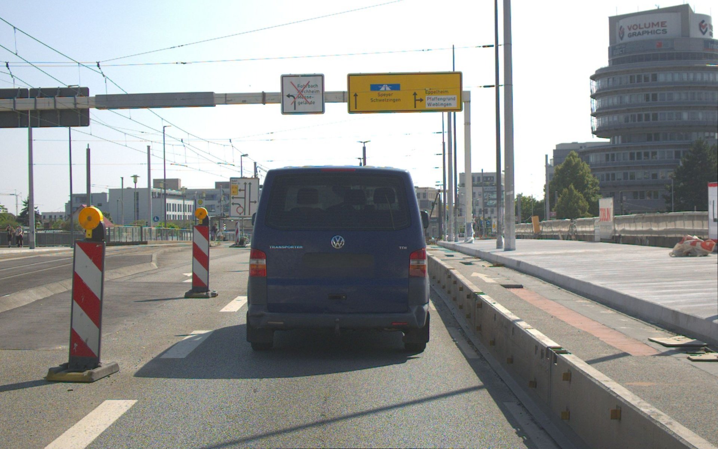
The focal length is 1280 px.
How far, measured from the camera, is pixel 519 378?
1133 centimetres

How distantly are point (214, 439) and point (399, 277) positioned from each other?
422 centimetres

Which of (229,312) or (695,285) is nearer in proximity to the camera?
(229,312)

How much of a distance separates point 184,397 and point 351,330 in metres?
2.56

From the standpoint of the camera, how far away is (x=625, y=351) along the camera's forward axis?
44.7 ft

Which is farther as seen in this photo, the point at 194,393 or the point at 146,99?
the point at 146,99

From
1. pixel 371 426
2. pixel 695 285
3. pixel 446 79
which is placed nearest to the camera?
pixel 371 426

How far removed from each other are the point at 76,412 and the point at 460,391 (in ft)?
10.4

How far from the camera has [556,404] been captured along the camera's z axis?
9.01 m

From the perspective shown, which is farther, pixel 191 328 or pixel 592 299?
pixel 592 299

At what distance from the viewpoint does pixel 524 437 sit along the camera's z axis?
8.60 m

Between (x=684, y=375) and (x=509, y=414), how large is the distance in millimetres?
2889

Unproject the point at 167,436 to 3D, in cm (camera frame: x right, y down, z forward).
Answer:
(-126, 144, 858)

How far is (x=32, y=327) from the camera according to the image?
15774mm

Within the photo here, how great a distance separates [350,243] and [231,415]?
325cm

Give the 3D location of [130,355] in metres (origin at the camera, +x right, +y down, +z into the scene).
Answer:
(-2.30, 1.37, 13.07)

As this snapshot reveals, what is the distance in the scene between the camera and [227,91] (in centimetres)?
6531

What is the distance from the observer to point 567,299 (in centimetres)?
2217

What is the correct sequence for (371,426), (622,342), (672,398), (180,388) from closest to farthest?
(371,426) → (672,398) → (180,388) → (622,342)

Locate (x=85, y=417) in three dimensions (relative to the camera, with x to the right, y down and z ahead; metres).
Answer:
(-1.97, 1.42, 9.30)

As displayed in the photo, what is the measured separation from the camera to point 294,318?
1234 cm

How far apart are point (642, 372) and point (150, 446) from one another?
5499 millimetres

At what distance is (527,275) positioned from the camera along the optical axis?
30193 mm
